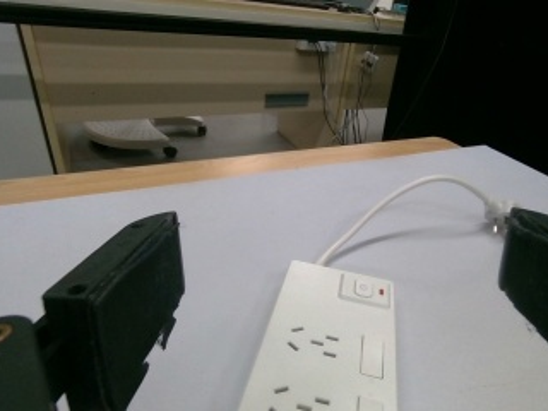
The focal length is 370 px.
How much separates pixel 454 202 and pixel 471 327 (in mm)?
216

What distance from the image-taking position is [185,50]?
1.351 metres

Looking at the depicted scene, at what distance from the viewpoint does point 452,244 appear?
0.380 meters

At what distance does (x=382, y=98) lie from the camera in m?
1.776

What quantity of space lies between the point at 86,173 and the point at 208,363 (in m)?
0.335

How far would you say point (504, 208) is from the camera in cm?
38.7

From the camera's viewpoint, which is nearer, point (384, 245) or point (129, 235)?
point (129, 235)

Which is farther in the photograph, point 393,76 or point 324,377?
point 393,76

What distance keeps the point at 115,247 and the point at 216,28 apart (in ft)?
3.915

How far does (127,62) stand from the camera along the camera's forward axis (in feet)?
4.286

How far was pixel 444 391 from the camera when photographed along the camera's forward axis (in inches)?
9.28

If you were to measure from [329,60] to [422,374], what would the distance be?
4.996 feet

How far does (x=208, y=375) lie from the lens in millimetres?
238

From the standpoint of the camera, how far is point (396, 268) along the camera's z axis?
341 millimetres

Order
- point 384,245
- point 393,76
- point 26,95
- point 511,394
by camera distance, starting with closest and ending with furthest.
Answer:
1. point 511,394
2. point 384,245
3. point 26,95
4. point 393,76

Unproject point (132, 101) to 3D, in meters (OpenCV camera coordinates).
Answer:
(-0.509, -0.376, 1.385)

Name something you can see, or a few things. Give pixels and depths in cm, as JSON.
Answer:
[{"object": "strip", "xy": [333, 351], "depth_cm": 22.9}]

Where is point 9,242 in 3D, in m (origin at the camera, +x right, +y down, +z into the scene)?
(-0.226, 0.032, 0.335)
